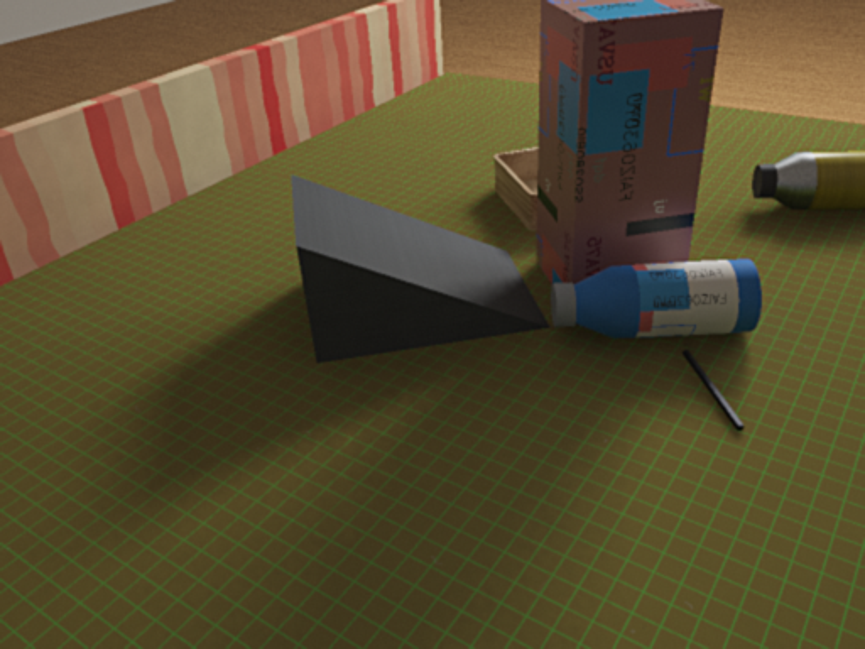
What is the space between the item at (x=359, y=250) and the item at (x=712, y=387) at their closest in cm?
9.2 cm
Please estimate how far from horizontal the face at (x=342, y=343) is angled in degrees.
90°
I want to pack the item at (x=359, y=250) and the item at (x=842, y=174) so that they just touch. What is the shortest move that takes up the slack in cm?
22.9 cm
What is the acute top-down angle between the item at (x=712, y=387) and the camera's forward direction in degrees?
6°
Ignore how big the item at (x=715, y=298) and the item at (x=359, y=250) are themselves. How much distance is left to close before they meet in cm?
1.0 cm
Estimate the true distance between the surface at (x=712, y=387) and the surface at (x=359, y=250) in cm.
24.3 cm
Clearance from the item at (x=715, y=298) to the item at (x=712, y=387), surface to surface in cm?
1.2 cm
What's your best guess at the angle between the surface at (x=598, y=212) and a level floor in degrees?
90°
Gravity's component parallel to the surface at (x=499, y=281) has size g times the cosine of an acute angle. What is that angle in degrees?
61°
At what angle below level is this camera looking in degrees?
33°
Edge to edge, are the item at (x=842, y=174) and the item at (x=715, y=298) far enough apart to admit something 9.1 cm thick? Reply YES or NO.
YES
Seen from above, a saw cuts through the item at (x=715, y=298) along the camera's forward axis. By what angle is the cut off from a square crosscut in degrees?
0°
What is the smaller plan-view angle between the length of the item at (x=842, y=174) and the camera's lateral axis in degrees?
6°
